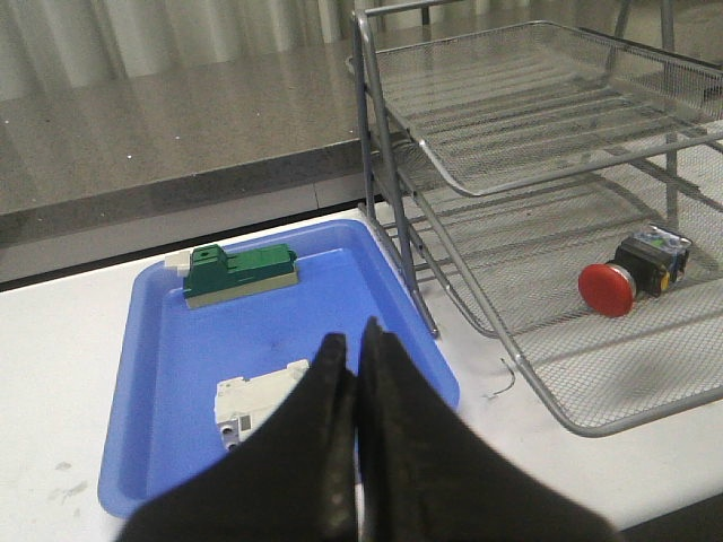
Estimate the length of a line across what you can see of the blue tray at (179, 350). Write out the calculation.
Physical span ≈ 26.0 cm
Edge pixels: (113, 399), (411, 300)
Span in pixels = √((411 - 113)² + (399 - 300)²) = 314 px
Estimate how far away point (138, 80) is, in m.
1.14
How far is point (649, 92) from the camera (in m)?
0.50
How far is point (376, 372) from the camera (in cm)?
9.7
